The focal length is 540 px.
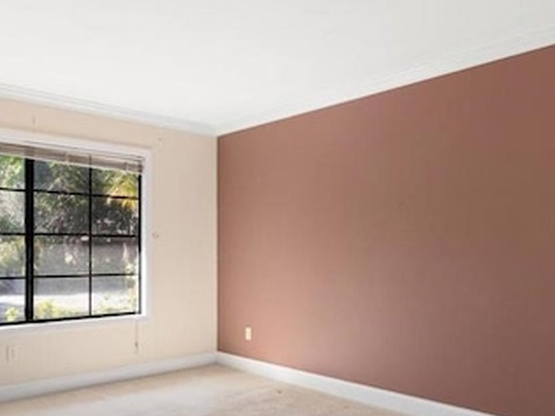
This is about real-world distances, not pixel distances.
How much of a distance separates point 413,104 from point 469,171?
668 mm

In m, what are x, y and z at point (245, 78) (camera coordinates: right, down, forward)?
(-0.25, -0.94, 4.06)

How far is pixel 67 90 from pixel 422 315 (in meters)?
3.20

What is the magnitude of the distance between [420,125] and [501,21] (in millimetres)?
879

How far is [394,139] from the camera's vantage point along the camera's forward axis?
13.2ft

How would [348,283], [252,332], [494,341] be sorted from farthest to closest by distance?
1. [252,332]
2. [348,283]
3. [494,341]

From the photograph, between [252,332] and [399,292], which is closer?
[399,292]

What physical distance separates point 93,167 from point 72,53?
4.36 feet

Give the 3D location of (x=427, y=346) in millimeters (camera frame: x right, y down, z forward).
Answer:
(1041, 974, 3685)

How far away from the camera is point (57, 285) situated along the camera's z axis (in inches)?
175

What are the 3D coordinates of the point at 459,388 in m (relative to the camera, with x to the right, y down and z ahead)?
(1.20, 1.21, 3.50)

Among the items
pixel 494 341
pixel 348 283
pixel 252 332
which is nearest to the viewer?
pixel 494 341

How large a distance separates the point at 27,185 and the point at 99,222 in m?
0.69

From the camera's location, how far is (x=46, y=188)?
4439mm

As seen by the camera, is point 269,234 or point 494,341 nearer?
point 494,341

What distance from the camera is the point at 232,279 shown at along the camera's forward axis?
5304mm

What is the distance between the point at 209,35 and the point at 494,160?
191cm

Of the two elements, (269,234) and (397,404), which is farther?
(269,234)

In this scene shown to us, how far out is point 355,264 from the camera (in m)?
4.21

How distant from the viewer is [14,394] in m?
4.02

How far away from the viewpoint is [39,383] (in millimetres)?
4164

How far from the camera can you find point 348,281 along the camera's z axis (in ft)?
14.0

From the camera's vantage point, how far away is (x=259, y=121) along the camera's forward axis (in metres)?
5.10
